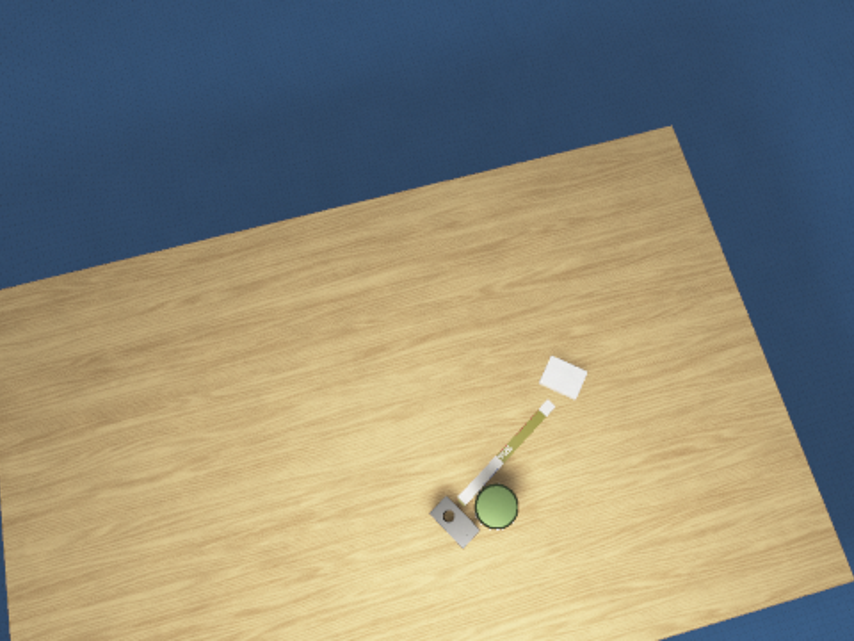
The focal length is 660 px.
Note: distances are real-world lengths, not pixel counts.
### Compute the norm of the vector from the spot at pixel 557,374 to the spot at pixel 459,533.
About 309 millimeters

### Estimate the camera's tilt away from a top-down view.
About 16°

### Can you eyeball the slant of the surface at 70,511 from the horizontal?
About 0°

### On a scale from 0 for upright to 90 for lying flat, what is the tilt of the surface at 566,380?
About 89°

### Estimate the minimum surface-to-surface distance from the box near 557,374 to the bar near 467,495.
About 20 millimeters

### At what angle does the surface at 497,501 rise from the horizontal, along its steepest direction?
About 0°

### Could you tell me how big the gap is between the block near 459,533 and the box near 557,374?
About 244 millimeters

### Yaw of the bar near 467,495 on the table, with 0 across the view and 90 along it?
About 46°

